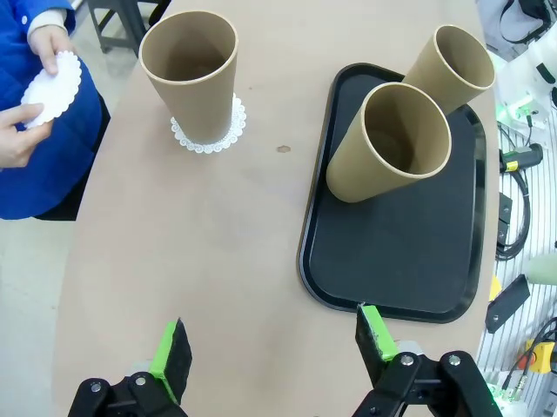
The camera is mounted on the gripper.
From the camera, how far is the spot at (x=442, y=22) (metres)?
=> about 0.475 m
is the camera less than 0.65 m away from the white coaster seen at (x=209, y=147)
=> yep
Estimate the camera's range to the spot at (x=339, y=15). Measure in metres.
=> about 0.444 m
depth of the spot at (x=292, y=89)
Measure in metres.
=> about 0.408 m
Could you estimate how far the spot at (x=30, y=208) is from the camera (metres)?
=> about 0.457 m
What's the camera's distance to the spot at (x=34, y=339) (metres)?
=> about 1.109 m
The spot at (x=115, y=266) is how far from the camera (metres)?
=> about 0.346 m
